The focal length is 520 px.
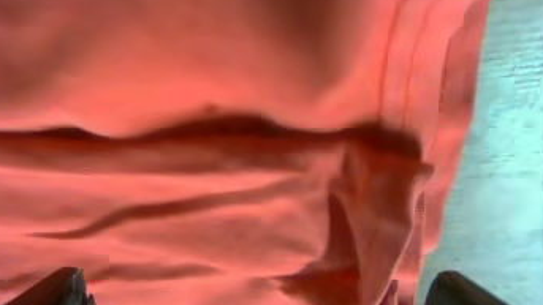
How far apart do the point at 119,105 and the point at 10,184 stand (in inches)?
1.95

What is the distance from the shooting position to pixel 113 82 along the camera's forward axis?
5.08 inches

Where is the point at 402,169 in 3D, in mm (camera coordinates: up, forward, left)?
(-4, 135, -34)

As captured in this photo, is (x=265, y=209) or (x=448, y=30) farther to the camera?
(x=265, y=209)

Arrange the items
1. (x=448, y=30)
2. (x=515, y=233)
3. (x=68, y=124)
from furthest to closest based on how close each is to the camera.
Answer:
1. (x=515, y=233)
2. (x=68, y=124)
3. (x=448, y=30)

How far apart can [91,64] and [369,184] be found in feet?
0.256

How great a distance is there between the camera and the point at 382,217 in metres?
0.137

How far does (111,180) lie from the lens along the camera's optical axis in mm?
146

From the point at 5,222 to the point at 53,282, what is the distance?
0.092m

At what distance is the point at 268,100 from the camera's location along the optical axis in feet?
0.426

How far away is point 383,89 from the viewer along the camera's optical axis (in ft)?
0.417

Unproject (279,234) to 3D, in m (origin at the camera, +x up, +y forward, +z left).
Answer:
(-0.024, 0.158, -0.002)

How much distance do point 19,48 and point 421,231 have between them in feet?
0.402

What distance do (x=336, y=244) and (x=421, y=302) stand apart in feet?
0.177

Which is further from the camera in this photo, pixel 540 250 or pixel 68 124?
pixel 540 250

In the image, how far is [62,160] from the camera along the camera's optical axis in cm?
14.5

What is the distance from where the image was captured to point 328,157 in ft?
0.454

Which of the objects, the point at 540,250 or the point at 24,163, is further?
the point at 540,250

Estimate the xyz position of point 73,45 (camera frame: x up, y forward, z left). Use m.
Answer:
(0.027, 0.124, 0.049)

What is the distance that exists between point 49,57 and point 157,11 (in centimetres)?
3.2

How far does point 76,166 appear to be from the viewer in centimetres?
14.5

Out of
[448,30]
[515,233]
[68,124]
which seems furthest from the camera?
[515,233]

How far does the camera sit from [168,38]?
0.122 meters
